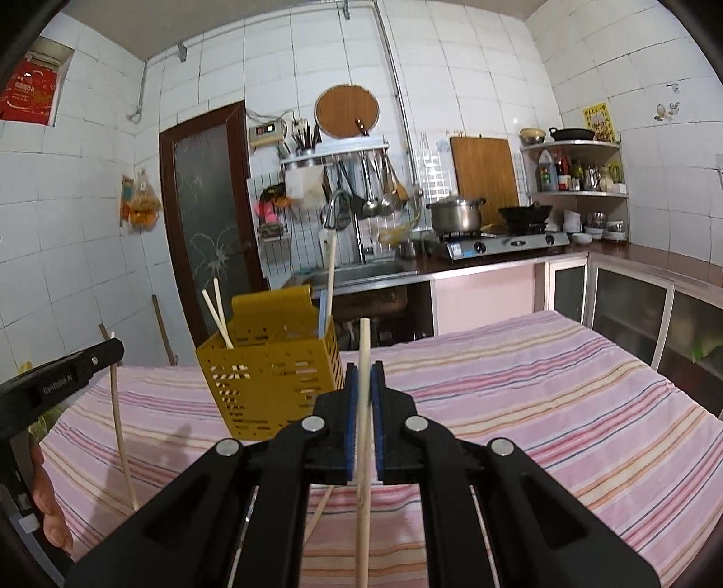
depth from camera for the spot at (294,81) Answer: 126.6 cm
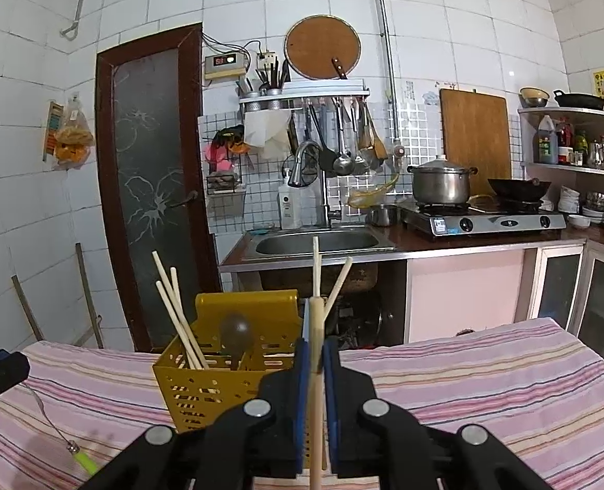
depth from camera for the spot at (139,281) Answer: 164.2 cm
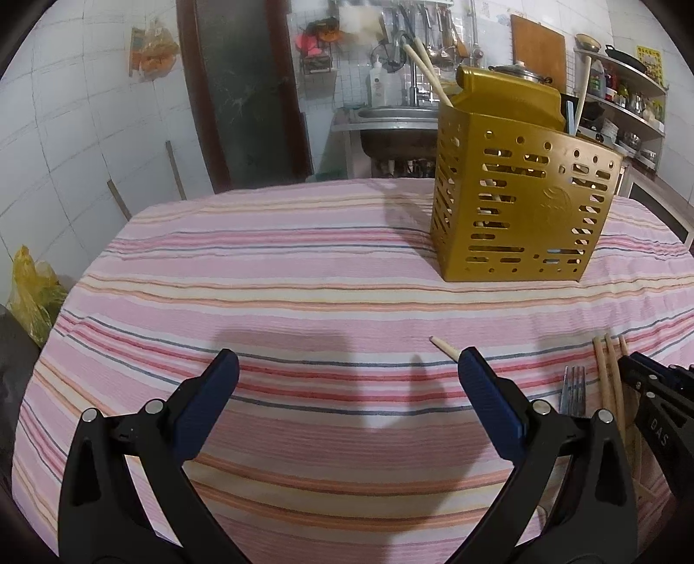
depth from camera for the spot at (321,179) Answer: 133.1 cm
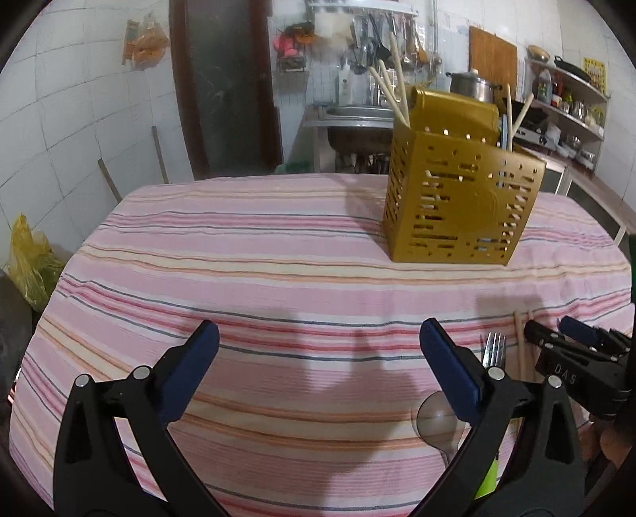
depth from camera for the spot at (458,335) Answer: 16.6 cm
